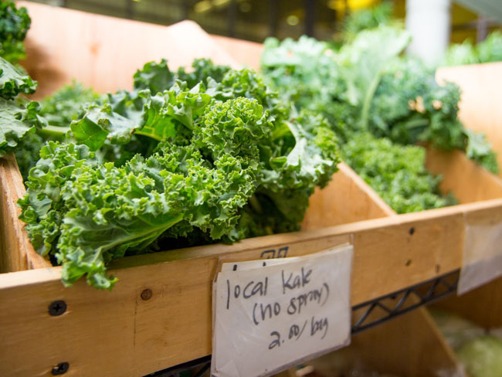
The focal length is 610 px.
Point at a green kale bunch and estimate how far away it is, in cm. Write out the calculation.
Location: (174, 168)
Edge pixels: (22, 215), (327, 127)
Apparent size = √((327 - 22)² + (215 - 127)²) = 317 px
Real size ≈ 33.0 cm
Distance from the camera = focal length · real size / apparent size = 610 · 33.0 / 317 = 63.5 cm
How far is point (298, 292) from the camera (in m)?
0.693
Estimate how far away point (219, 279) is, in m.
0.630
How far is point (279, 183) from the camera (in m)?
0.682
